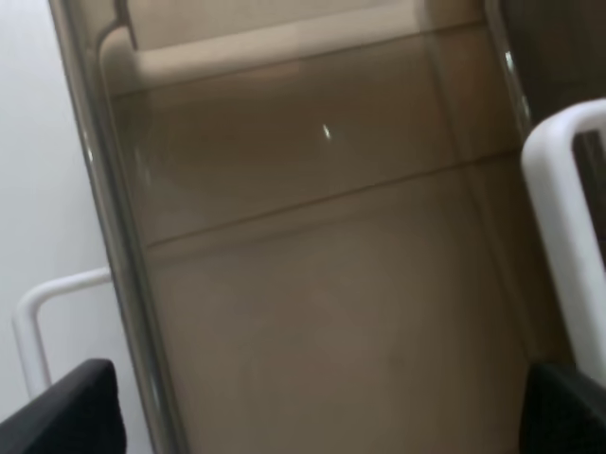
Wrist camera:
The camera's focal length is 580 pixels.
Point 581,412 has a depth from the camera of 9.2 centimetres.
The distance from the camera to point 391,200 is 26.6 centimetres.
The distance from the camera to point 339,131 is 26.4 centimetres.
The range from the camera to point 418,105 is 27.2 centimetres.
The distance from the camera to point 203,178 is 25.0 centimetres.
